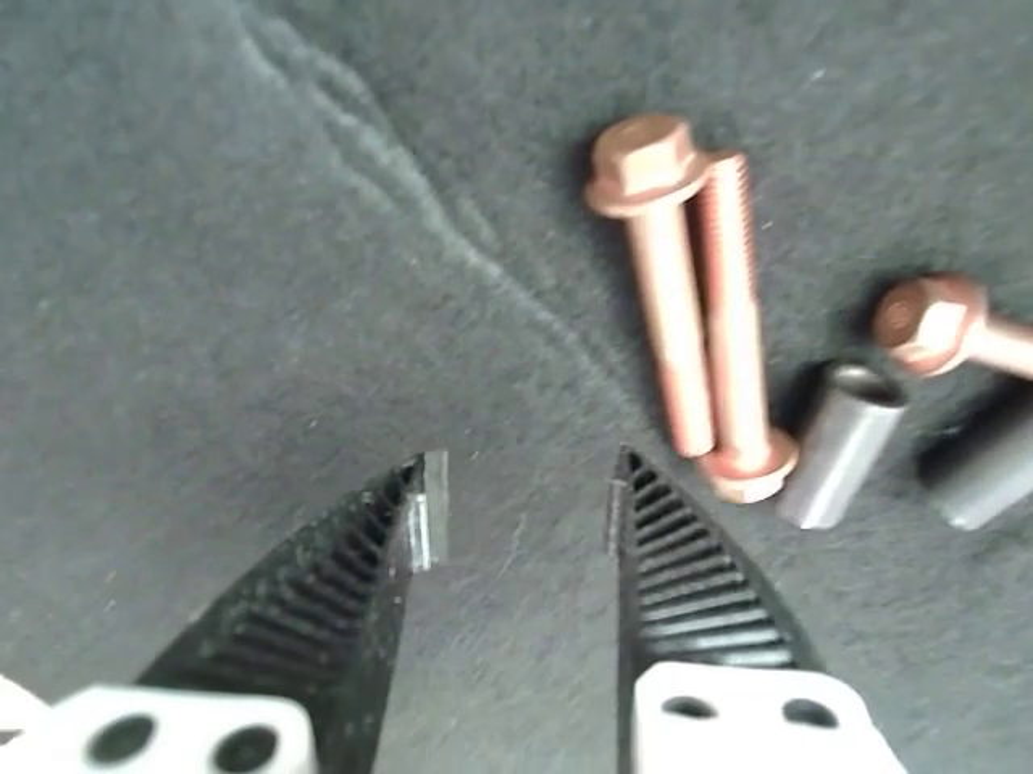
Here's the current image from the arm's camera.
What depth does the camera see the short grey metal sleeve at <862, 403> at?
13.6 cm.
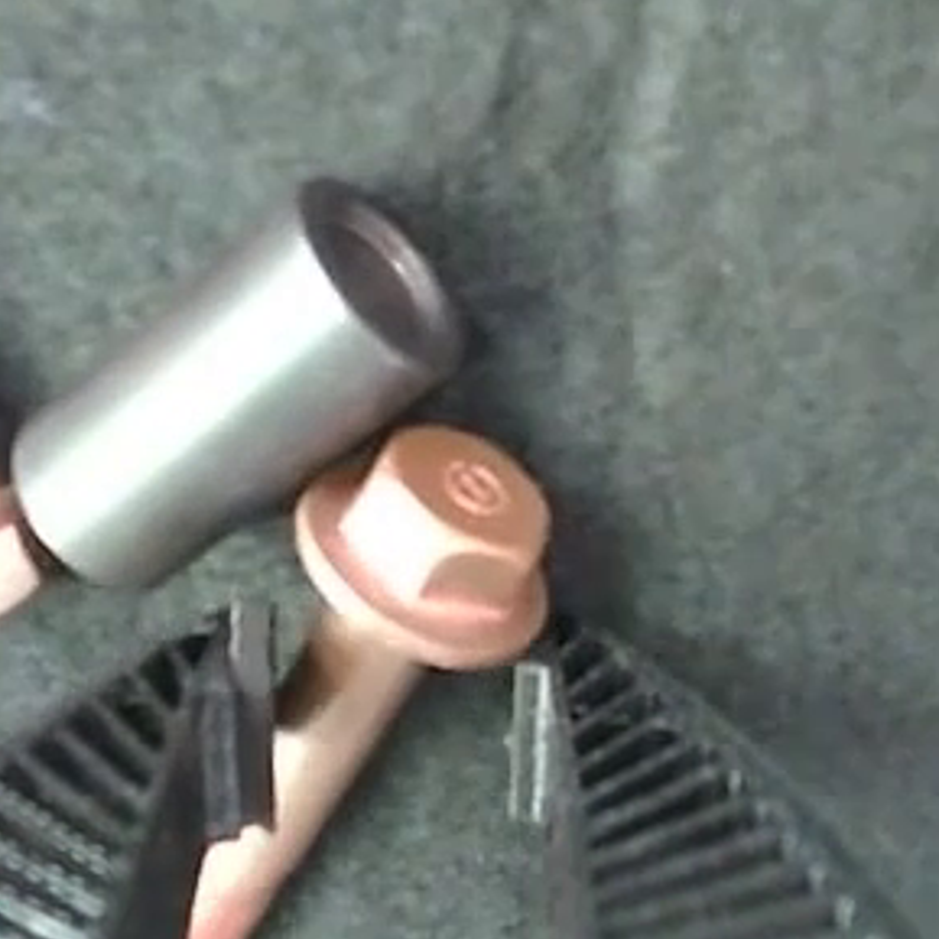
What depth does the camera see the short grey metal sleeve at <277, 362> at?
11.1 cm.
